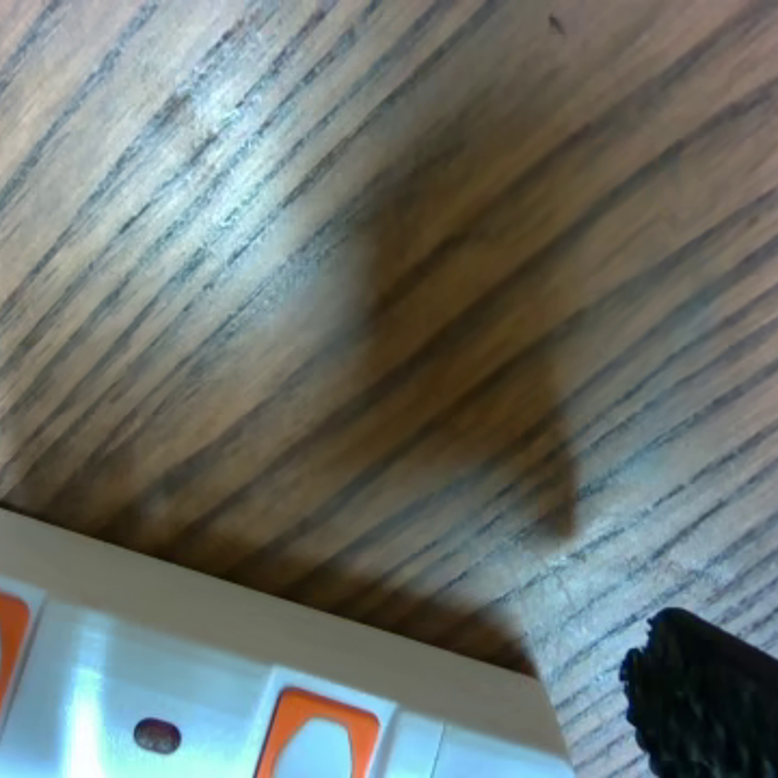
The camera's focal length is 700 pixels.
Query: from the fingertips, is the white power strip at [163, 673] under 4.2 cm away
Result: yep
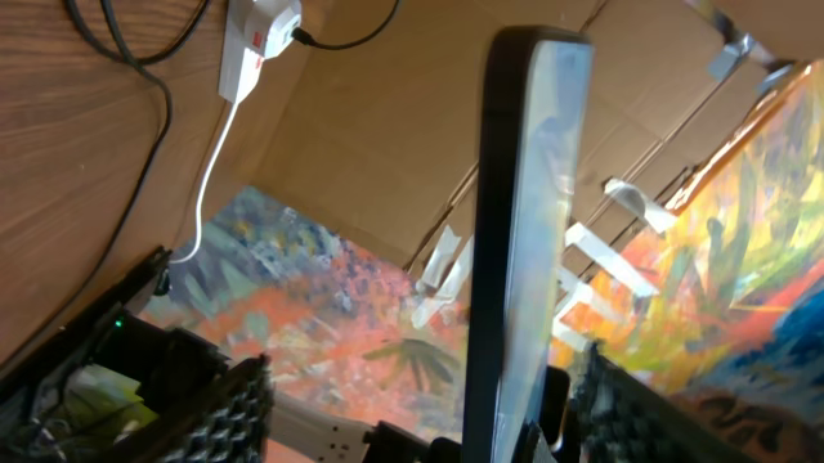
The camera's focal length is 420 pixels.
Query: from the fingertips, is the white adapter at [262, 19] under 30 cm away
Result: nope
